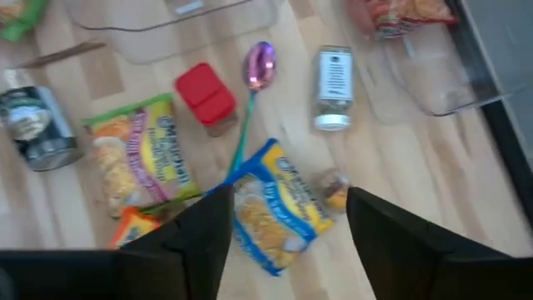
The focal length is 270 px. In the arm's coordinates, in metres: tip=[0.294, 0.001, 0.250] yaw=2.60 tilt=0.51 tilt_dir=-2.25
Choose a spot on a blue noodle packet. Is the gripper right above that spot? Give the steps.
Blue noodle packet: pixel (275, 212)
Going straight down, the gripper lands at: (262, 193)
Error right in the image: about 0.014 m
Error up in the image: about -0.022 m
Image right, in the arm's axes = (cos(yaw), sin(yaw)) = (cos(2.60), sin(2.60)) = (-0.857, 0.516)
Image up, in the arm's axes = (-sin(yaw), cos(yaw)) = (-0.516, -0.857)
Move = error right * image right + error up * image up = 0.014 * (-0.857, 0.516) + (-0.022) * (-0.516, -0.857) = (-0.001, 0.026) m
Target = tip + move = (0.294, 0.001) + (-0.001, 0.026) = (0.293, 0.027) m
Length of the move = sqrt((-0.001)^2 + 0.026^2) = 0.026 m
Lined up (within 0.02 m)? 0.026 >= 0.02, so no
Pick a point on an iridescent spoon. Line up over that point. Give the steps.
Iridescent spoon: pixel (251, 87)
Going straight down, the gripper lands at: (262, 193)
Error right in the image: about -0.013 m
Error up in the image: about 0.146 m
Image right, in the arm's axes = (cos(yaw), sin(yaw)) = (cos(2.60), sin(2.60)) = (-0.857, 0.516)
Image up, in the arm's axes = (-sin(yaw), cos(yaw)) = (-0.516, -0.857)
Move = error right * image right + error up * image up = -0.013 * (-0.857, 0.516) + 0.146 * (-0.516, -0.857) = (-0.064, -0.132) m
Target = tip + move = (0.294, 0.001) + (-0.064, -0.132) = (0.230, -0.131) m
Length of the move = sqrt((-0.064)^2 + (-0.132)^2) = 0.147 m
Already lined up (within 0.02 m)? 0.147 >= 0.02, so no
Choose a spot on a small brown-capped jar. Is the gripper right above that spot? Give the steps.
Small brown-capped jar: pixel (335, 191)
Going straight down, the gripper lands at: (262, 193)
Error right in the image: about 0.092 m
Error up in the image: about 0.003 m
Image right, in the arm's axes = (cos(yaw), sin(yaw)) = (cos(2.60), sin(2.60)) = (-0.857, 0.516)
Image up, in the arm's axes = (-sin(yaw), cos(yaw)) = (-0.516, -0.857)
Move = error right * image right + error up * image up = 0.092 * (-0.857, 0.516) + 0.003 * (-0.516, -0.857) = (-0.080, 0.045) m
Target = tip + move = (0.294, 0.001) + (-0.080, 0.045) = (0.214, 0.046) m
Length of the move = sqrt((-0.080)^2 + 0.045^2) = 0.092 m
Lined up (within 0.02 m)? 0.092 >= 0.02, so no
